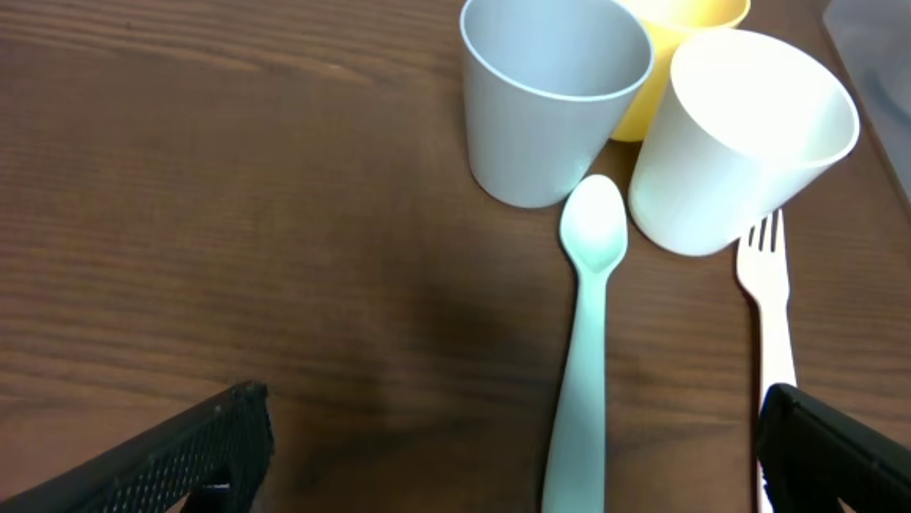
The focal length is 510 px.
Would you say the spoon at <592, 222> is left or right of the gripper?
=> Right.
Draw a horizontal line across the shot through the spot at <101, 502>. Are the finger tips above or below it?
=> Above.
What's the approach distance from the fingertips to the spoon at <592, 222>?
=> 151 mm.
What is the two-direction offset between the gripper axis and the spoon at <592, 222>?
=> Right 42 mm, then down 32 mm.
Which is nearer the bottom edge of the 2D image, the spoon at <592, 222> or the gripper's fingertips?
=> The gripper's fingertips.
